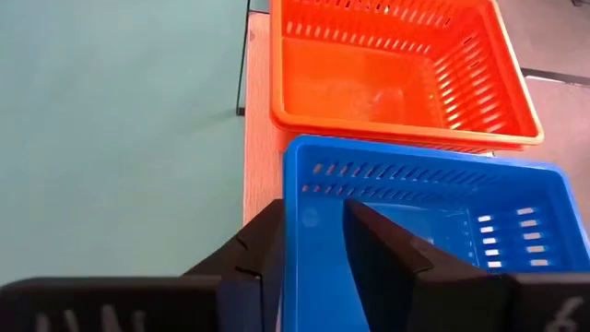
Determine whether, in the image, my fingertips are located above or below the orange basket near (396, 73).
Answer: Below
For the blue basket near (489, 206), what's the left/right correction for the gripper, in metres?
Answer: Right: 0.110 metres
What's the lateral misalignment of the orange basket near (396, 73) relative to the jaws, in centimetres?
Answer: Right: 7.1 centimetres
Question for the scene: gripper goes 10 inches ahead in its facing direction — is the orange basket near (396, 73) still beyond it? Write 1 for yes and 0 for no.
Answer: 0
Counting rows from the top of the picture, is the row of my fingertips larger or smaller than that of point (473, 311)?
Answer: Smaller
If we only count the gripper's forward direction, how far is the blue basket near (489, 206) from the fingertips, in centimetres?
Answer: ~6.9 centimetres
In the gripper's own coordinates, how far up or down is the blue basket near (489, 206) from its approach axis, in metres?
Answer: Down: 0.033 metres
